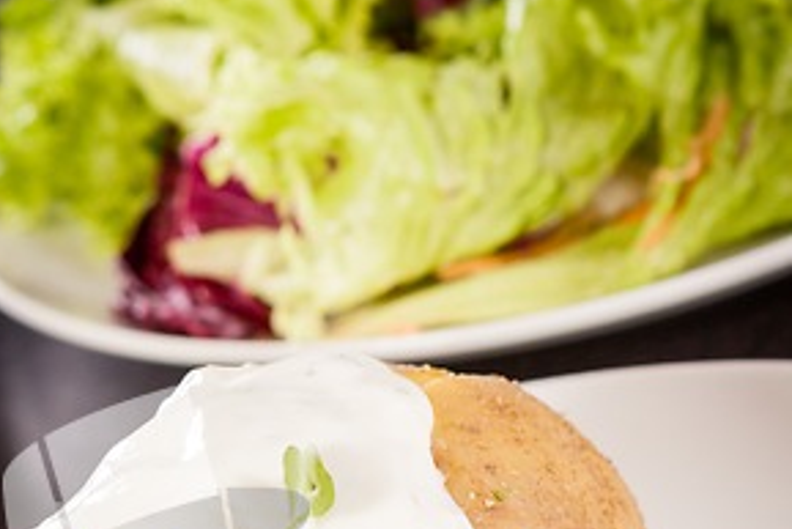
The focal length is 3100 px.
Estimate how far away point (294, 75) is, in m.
0.678
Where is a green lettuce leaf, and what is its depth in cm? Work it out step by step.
Pixel: (437, 138)
Endpoints: (245, 280), (639, 39)
Span in the image = sqrt((639 - 245)^2 + (280 - 39)^2) = 462 px
True span ≈ 9.9 cm
Depth = focal length * true span / span in the image = 3100 * 9.9 / 462 = 66.4 cm
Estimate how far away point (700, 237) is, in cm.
62.4
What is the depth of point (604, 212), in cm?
67.1
